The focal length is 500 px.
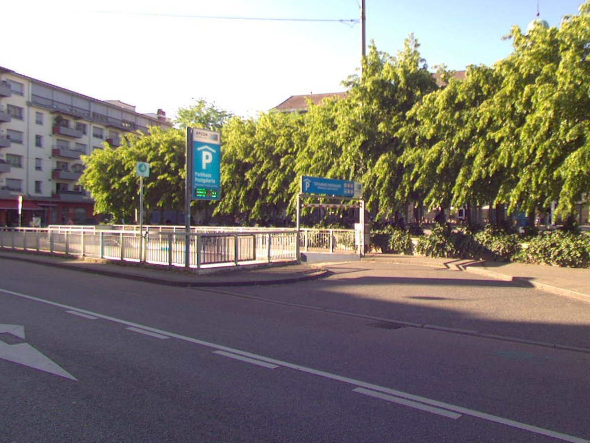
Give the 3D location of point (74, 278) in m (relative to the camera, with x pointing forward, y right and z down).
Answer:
(13.94, -6.01, 1.52)

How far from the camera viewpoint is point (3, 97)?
56.9m

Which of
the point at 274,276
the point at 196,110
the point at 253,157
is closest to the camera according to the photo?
the point at 274,276

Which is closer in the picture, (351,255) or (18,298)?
(18,298)

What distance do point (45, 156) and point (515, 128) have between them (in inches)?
2469

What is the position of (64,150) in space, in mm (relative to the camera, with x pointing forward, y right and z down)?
(68009, -30804, -9264)

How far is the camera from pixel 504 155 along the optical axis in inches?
585

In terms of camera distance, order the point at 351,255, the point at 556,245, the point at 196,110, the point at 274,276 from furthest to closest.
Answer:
the point at 196,110 > the point at 351,255 > the point at 556,245 > the point at 274,276

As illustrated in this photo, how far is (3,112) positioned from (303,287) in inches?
2328

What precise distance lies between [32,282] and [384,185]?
485 inches

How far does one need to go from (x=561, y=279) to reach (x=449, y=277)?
2.67m

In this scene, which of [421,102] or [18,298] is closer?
[18,298]

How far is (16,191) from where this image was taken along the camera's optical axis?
2390 inches

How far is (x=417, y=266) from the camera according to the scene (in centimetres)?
1701

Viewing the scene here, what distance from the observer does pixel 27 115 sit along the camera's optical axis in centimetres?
6158

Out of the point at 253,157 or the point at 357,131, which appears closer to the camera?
the point at 357,131

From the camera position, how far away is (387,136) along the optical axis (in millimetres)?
19163

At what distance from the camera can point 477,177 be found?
1536 centimetres

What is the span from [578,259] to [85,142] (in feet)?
228

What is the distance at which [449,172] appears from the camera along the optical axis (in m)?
16.9

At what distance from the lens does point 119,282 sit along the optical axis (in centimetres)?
1344

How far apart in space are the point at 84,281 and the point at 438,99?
12.5 m

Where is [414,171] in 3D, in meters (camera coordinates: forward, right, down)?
(17.44, 4.24, -1.71)
